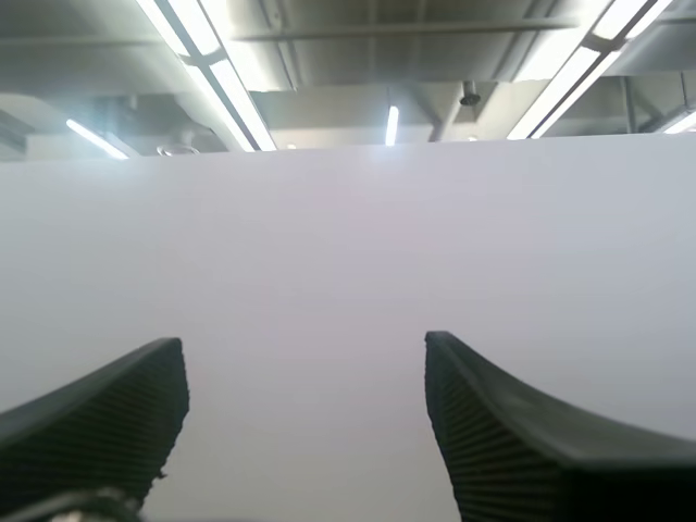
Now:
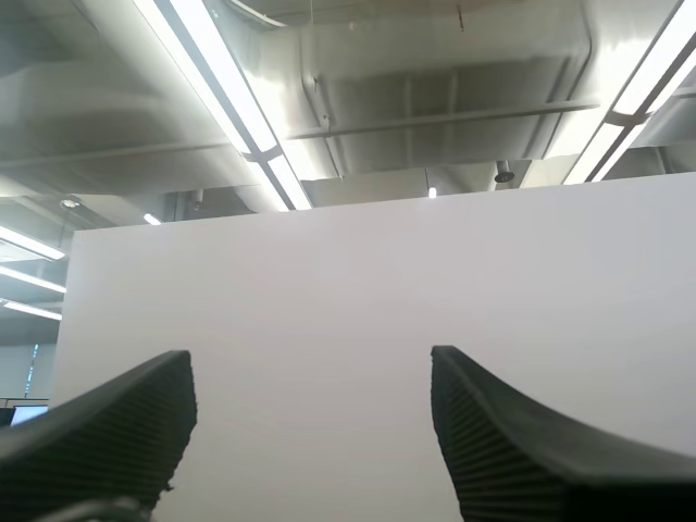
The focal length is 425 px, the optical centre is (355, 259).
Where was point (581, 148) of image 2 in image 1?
[552, 73]
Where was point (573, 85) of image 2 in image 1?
[553, 1]
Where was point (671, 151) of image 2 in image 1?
[636, 81]
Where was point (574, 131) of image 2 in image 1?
[548, 52]
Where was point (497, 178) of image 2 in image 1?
[463, 101]
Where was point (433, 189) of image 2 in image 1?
[394, 109]
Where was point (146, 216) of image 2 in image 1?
[69, 122]
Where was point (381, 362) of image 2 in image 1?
[329, 357]
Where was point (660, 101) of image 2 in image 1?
[642, 26]
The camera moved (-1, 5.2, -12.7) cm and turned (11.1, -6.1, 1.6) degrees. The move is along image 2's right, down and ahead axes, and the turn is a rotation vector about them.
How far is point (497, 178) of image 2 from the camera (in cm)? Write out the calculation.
Match in image 1: (463, 101)
Lens distortion: small
With the camera's turn undone = (463, 101) rotated by (-11.1, 6.1, -1.6) degrees = (502, 183)
Parallax in x = 502 − 497 = 5 px, too small to triangulate
Depth ≈ 391.2 cm
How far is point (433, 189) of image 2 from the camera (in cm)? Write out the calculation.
Match in image 1: (394, 109)
Lens distortion: small
With the camera's turn undone = (394, 109) rotated by (-11.1, 6.1, -1.6) degrees = (434, 194)
Parallax in y = 194 − 189 = 5 px, too small to triangulate
Depth ≈ 421.9 cm
